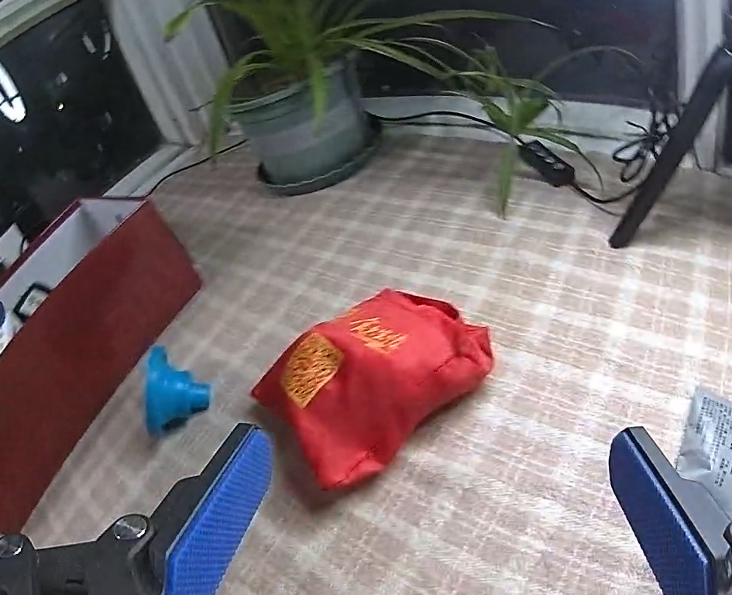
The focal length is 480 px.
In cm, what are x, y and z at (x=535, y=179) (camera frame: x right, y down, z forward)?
(14.4, -10.3, 38.5)

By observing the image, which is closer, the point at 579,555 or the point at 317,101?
the point at 579,555

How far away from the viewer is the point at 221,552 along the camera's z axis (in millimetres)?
83

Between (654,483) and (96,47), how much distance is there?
823mm

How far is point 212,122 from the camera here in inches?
13.80

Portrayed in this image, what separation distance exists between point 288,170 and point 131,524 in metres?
0.439

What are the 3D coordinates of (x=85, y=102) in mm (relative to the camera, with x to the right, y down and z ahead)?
(-446, -294, 607)

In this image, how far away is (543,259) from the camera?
313 mm

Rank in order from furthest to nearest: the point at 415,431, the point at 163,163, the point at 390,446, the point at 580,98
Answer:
the point at 163,163 → the point at 580,98 → the point at 415,431 → the point at 390,446

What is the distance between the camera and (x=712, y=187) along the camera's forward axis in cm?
30.9

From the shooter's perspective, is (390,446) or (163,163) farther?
(163,163)

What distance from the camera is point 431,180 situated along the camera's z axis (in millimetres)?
433

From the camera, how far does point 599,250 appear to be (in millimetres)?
302

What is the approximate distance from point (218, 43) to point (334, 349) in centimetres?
61.8

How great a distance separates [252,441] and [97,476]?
28.9 cm

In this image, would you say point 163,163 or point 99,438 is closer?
point 99,438

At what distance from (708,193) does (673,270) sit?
0.105 meters

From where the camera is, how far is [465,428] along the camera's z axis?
24.6cm

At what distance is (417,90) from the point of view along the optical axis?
0.526 meters

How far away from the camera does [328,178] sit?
47.3cm

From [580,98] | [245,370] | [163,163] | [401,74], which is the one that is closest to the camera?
[245,370]

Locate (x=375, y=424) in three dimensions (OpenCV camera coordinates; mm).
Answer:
(4, 63, 232)

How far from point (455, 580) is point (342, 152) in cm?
40.1
